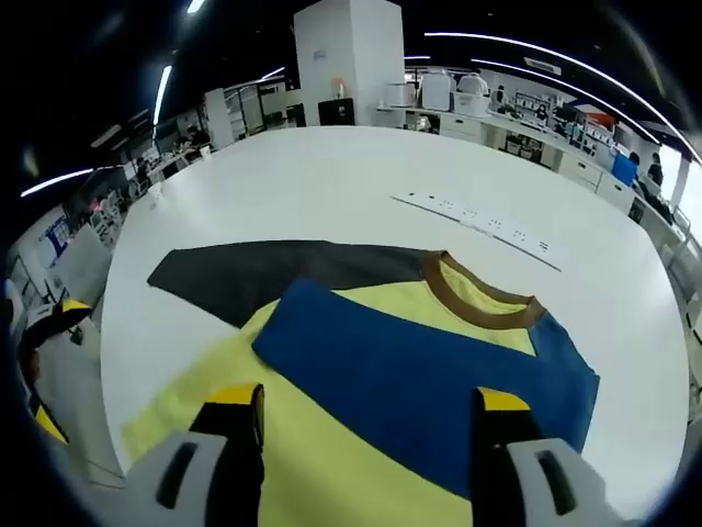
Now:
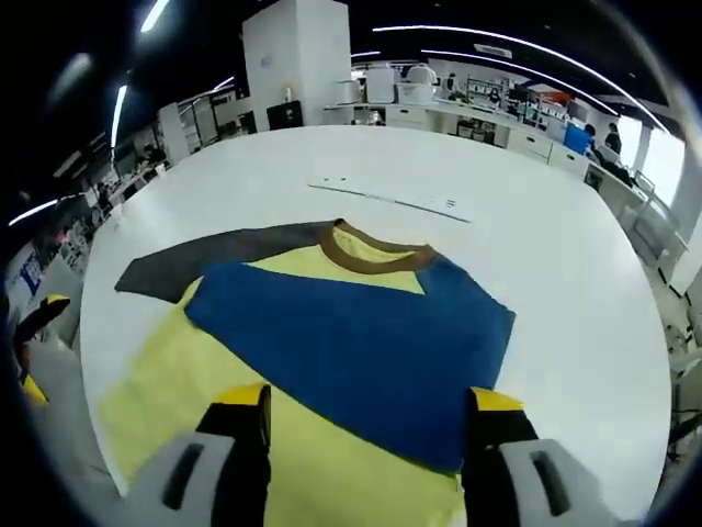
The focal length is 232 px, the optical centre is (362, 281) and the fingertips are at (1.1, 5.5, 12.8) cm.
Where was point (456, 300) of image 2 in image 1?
[560, 364]
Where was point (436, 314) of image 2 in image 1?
[545, 380]
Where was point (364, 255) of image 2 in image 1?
[478, 302]
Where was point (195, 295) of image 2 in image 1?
[268, 326]
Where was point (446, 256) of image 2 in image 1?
[548, 311]
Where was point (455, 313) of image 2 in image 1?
[560, 380]
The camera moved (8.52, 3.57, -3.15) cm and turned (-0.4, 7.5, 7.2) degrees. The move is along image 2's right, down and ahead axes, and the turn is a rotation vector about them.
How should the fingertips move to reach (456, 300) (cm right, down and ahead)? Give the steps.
Match in image 1: (560, 364)
Lens distortion: too large to triangulate
Depth ≈ 20.2 cm
Right of the camera ≈ 8.7 cm
Down from the camera ≈ 1.7 cm
Offset = (right, down, depth) − fingertips = (8.7, 1.7, 20.2) − (1.1, 5.5, 12.8) = (7.6, -3.8, 7.4) cm
If I closed now, would that point be between the fingertips? no
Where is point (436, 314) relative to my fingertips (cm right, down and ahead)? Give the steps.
Match in image 1: (545, 380)
Lens distortion: too large to triangulate
Depth ≈ 19.4 cm
Right of the camera ≈ 6.4 cm
Down from the camera ≈ 2.9 cm
Offset = (right, down, depth) − fingertips = (6.4, 2.9, 19.4) − (1.1, 5.5, 12.8) = (5.3, -2.6, 6.6) cm
If I closed now, would that point be between the fingertips? no
